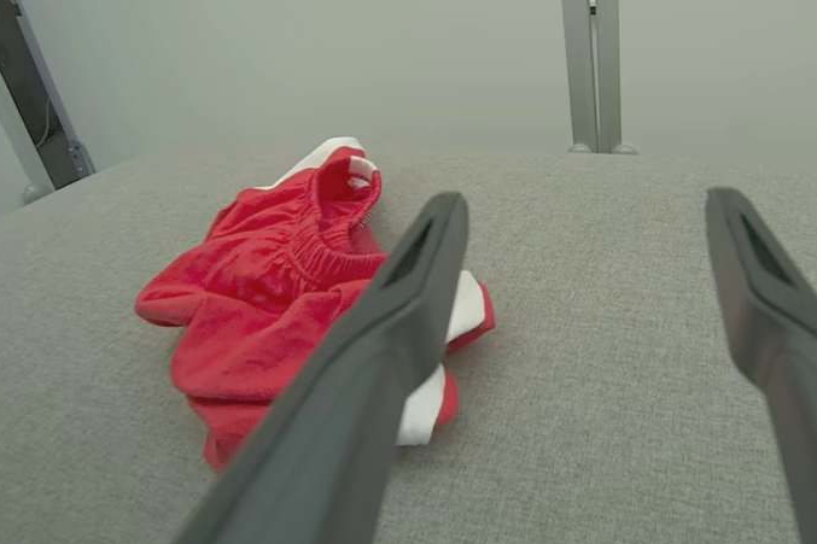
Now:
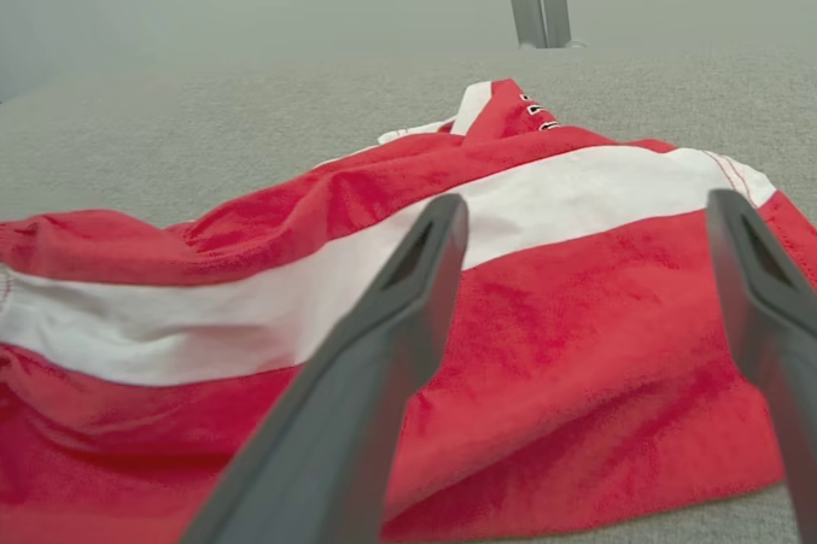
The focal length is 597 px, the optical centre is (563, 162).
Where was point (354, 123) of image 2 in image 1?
hidden
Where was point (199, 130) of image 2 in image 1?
hidden
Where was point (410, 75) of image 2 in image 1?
[494, 170]
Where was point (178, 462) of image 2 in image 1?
hidden
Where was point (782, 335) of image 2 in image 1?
on the gripper
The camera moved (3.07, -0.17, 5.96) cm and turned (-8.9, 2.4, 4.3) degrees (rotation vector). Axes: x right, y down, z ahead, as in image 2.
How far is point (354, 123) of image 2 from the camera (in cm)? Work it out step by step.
Match in image 1: hidden, so can't triangulate
Estimated depth ~ 38.3 cm
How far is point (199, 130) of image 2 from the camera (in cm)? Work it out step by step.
Match in image 1: hidden, so can't triangulate
Estimated depth ~ 40.3 cm
